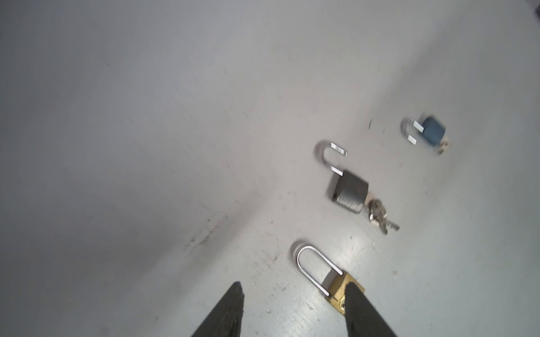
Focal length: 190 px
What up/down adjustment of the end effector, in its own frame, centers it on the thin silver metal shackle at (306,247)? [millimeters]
The gripper should go 36 mm down.
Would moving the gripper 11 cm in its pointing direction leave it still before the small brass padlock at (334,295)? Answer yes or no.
no
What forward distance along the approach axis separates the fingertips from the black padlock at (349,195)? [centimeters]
9.2 cm more.
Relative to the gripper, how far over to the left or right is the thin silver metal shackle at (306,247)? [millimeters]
Approximately 15 mm to the right.
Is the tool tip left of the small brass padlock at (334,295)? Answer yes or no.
yes
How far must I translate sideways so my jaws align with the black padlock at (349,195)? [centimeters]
About 5.6 cm to the right.
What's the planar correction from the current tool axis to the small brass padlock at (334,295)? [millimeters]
Go 38 mm to the right and 66 mm down.
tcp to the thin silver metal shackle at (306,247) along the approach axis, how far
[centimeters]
Around 6.7 cm to go.
